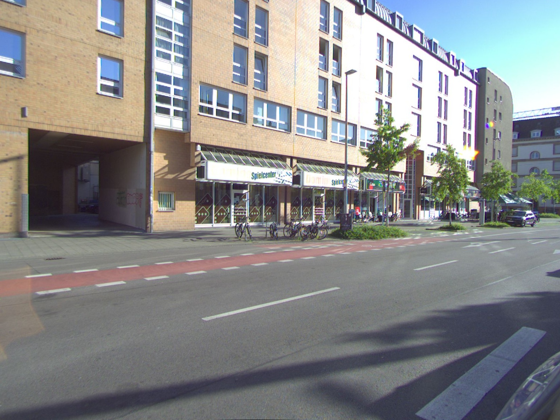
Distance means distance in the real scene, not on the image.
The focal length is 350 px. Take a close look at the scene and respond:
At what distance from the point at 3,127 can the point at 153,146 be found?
6.25 meters

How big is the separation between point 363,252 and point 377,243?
145 inches

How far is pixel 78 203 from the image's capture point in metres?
34.5

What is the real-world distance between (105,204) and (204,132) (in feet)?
28.1

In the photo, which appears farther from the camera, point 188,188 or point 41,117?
point 188,188

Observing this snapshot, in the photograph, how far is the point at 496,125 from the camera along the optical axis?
2012 inches

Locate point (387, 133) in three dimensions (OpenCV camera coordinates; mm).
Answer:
(6528, -4478, 21500)

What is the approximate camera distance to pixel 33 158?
25021 mm

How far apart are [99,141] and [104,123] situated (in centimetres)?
238

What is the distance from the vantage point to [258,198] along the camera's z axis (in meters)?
23.1

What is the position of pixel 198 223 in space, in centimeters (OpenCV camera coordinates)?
(-477, 75, 2002)

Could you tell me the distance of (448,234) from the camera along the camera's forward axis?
869 inches

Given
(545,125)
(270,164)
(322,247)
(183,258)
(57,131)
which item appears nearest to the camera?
(183,258)

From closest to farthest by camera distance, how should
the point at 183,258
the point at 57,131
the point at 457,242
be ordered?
the point at 183,258
the point at 57,131
the point at 457,242

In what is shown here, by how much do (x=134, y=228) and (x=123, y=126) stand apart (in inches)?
189

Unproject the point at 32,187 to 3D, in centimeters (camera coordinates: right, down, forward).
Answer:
(-1831, -163, 2464)

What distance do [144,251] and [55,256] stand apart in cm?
267

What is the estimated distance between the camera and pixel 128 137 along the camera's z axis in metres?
16.3

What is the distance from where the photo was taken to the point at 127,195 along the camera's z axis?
1888cm

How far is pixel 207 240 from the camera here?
15.0 m

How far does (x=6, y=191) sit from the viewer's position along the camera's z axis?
13.0m

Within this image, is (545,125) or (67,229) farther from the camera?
(545,125)

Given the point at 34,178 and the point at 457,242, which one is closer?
the point at 457,242
